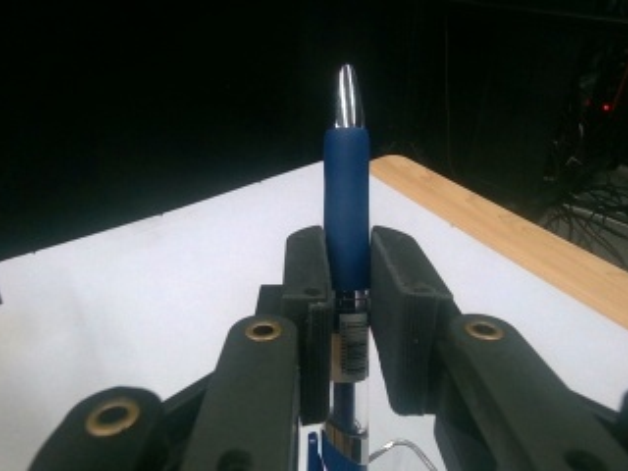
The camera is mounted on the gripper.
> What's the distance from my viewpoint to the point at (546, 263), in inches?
16.9
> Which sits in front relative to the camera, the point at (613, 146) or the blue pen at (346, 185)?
blue pen at (346, 185)
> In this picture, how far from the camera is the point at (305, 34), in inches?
33.0
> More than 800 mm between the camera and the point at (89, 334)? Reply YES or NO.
NO
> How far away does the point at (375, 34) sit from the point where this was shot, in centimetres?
100.3
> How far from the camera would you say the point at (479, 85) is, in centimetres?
158.4
